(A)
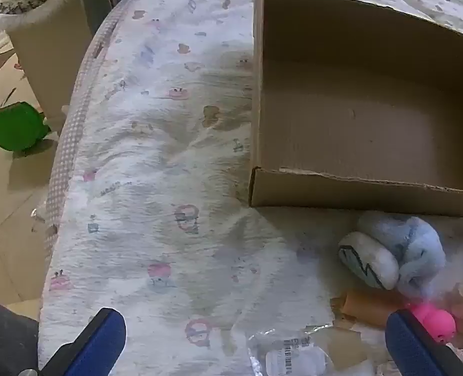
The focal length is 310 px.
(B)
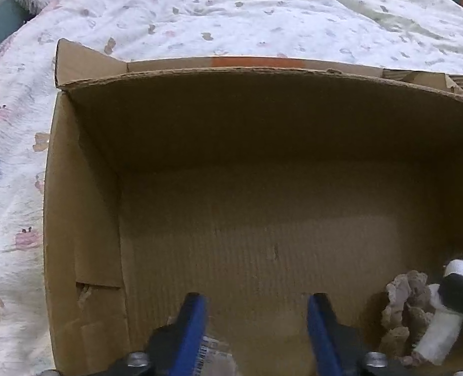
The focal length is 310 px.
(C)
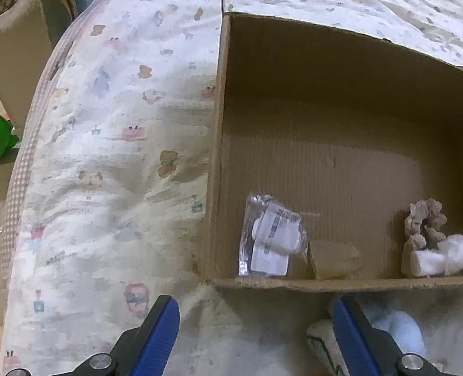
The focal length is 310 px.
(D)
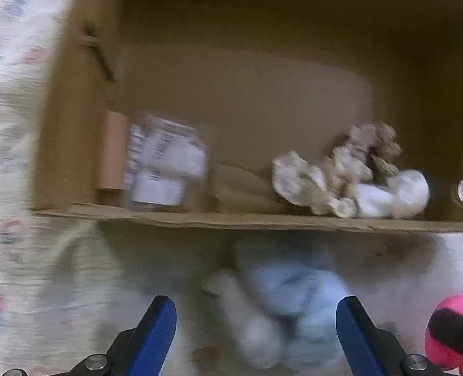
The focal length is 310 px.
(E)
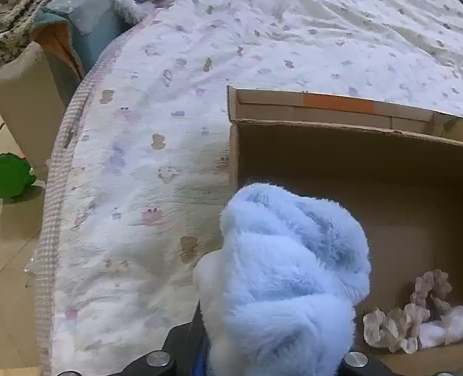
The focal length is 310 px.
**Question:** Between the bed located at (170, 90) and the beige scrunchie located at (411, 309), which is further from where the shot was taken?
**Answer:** the bed

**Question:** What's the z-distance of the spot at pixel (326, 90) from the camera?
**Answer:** 0.494 meters

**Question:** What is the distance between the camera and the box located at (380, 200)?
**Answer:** 0.294 meters

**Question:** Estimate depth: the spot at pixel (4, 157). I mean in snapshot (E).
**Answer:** 0.799 meters

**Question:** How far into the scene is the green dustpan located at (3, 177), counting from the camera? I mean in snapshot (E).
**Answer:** 0.860 meters

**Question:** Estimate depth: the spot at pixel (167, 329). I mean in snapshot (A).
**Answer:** 0.206 meters

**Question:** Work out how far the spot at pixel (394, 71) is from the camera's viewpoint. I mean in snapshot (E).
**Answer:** 0.550 meters

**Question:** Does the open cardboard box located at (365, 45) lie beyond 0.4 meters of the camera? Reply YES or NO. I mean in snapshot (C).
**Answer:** NO

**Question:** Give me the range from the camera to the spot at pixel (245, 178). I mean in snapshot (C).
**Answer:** 0.266 meters

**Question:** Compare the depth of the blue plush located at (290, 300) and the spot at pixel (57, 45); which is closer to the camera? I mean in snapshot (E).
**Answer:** the blue plush located at (290, 300)

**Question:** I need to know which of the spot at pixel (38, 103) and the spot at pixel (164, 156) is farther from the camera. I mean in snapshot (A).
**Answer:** the spot at pixel (38, 103)

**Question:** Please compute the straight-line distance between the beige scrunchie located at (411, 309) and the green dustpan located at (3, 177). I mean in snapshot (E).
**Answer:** 1.162 meters

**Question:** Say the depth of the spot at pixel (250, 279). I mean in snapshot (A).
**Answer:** 0.223 meters

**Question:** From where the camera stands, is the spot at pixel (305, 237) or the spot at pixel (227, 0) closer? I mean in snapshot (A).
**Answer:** the spot at pixel (305, 237)

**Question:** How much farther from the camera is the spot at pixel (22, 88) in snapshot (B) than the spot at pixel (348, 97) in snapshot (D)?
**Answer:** 0.043 meters

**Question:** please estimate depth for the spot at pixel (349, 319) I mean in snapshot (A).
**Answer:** 0.205 meters

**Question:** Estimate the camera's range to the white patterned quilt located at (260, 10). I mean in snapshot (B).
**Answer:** 0.570 meters

